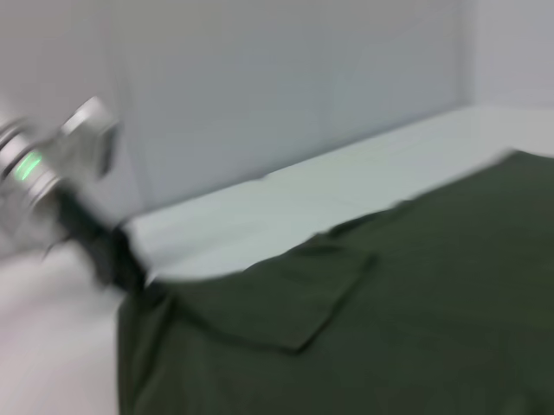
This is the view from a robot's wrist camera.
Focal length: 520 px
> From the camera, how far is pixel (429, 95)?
49.0 inches
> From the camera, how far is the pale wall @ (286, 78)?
40.6 inches
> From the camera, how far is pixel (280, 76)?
40.3 inches
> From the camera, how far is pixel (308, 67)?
41.5 inches
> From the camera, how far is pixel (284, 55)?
40.0 inches
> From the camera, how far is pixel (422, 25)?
46.3 inches
